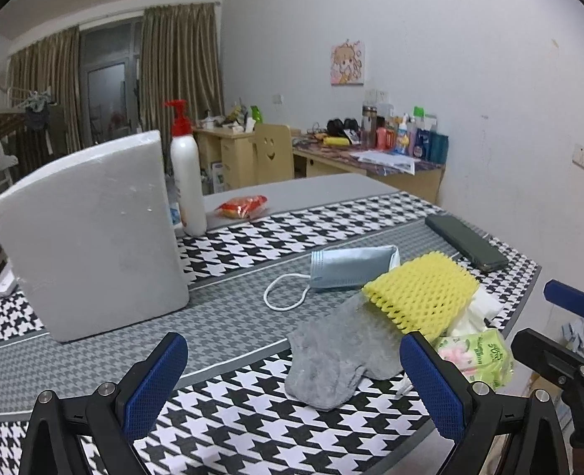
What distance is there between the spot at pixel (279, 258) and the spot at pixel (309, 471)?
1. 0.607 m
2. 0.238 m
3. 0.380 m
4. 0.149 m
2

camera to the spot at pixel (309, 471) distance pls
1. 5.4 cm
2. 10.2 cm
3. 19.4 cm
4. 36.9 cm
2

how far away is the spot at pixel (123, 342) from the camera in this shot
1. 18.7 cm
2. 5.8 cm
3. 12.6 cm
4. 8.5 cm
1

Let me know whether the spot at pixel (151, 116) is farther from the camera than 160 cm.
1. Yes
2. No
1

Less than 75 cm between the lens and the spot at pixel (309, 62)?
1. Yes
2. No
2

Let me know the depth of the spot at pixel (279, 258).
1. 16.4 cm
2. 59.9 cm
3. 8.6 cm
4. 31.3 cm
4

